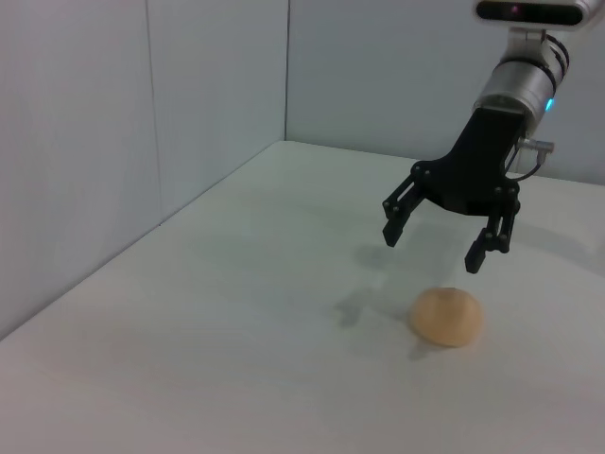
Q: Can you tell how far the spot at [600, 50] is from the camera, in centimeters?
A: Somewhere near 80.4 centimeters.
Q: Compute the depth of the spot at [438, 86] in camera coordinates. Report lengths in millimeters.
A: It's roughly 891 millimeters from the lens.
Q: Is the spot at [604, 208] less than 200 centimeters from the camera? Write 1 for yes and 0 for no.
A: 1
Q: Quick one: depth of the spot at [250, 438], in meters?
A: 0.403 meters from the camera.
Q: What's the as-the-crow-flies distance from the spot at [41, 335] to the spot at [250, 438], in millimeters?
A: Roughly 212 millimeters.
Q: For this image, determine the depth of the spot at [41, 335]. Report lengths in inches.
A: The spot at [41, 335] sits about 19.4 inches away.
